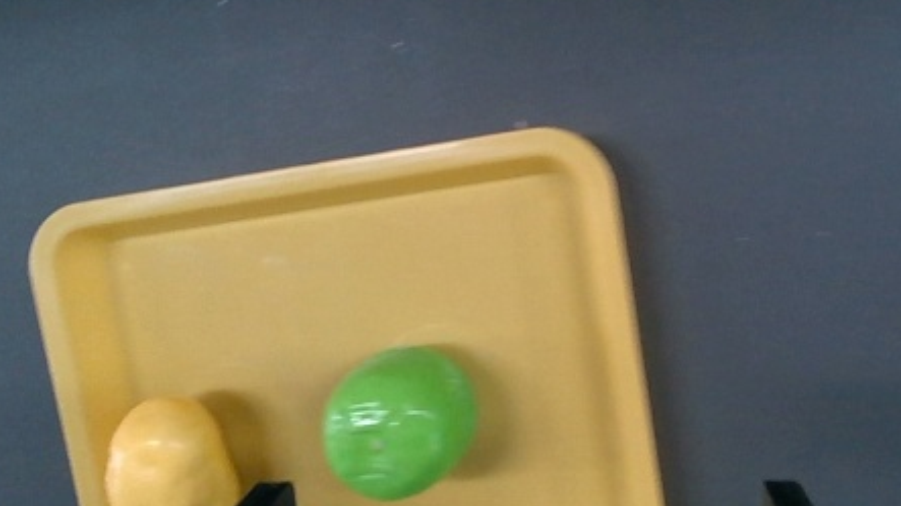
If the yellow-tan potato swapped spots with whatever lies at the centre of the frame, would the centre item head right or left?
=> left
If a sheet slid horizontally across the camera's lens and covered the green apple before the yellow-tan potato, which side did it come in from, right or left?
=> right
